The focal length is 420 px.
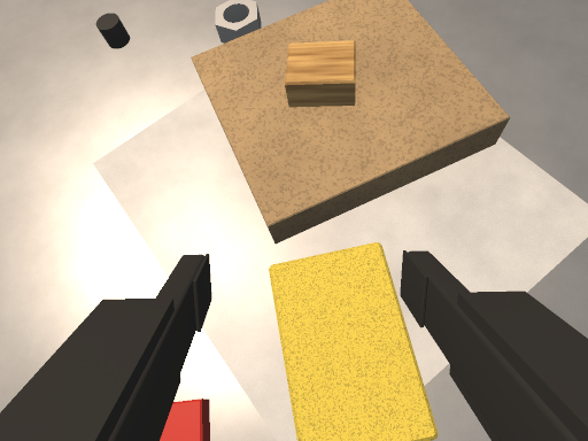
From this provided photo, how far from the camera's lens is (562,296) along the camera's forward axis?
26.4 cm

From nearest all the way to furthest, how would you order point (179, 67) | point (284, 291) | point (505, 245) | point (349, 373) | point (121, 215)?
point (349, 373) < point (284, 291) < point (505, 245) < point (121, 215) < point (179, 67)

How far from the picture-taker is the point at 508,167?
11.97 inches

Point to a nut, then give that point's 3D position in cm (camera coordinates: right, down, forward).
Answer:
(237,14), at (-5.4, -19.4, 39.1)

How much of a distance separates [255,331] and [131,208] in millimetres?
141

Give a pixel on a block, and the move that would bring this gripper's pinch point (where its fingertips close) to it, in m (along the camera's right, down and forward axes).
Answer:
(320, 74), offset (0.013, -0.122, 0.120)

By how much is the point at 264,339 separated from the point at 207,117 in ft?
0.63

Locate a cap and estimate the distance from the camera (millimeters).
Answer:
[113,30], 387 millimeters

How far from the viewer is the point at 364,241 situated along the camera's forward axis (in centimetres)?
29.3

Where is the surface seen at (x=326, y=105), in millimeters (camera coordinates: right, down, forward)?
(24, -84, 301)

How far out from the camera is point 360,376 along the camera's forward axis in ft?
0.77

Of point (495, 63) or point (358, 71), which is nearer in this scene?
point (358, 71)

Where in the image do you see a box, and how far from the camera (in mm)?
[346,145], 289 mm

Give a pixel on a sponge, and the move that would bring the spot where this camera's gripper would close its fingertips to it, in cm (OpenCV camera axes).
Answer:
[348, 349], offset (2.6, 5.3, 7.6)

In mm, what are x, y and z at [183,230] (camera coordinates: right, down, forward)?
(-84, 7, 314)

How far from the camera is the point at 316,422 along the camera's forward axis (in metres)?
0.23

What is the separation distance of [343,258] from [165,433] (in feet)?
0.48

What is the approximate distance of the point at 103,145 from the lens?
0.36 meters

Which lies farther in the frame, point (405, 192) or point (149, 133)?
point (149, 133)

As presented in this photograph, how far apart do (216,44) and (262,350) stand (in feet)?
0.93

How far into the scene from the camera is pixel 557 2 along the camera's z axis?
14.34 inches

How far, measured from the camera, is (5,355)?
291 mm
